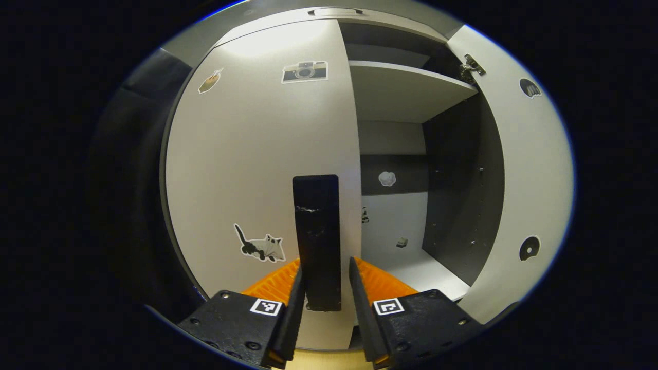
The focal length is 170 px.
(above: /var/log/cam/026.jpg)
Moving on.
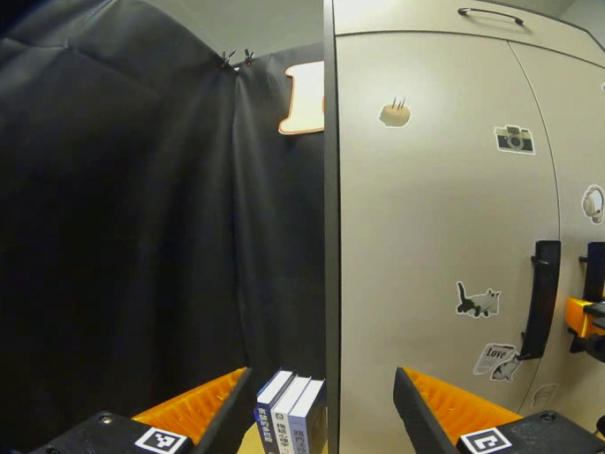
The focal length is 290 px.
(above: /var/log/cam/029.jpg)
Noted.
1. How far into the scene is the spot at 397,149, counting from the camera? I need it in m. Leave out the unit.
0.286
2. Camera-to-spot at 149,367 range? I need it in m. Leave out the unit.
0.474
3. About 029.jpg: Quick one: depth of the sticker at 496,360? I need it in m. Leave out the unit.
0.238
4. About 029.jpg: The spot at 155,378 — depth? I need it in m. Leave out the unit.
0.480
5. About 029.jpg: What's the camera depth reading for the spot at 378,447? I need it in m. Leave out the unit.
0.275
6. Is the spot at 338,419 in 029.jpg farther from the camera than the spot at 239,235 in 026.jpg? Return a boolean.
True
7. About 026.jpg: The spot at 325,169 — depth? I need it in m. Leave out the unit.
0.140
